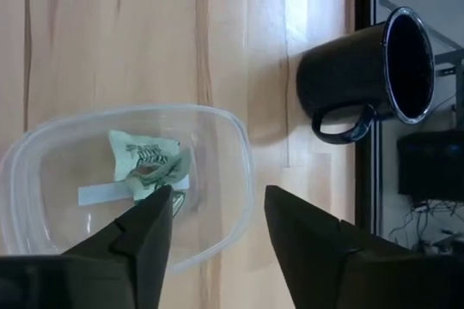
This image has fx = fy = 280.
**How far should the jaws open to grab the dark mug? (in inches) Just the number.**
3

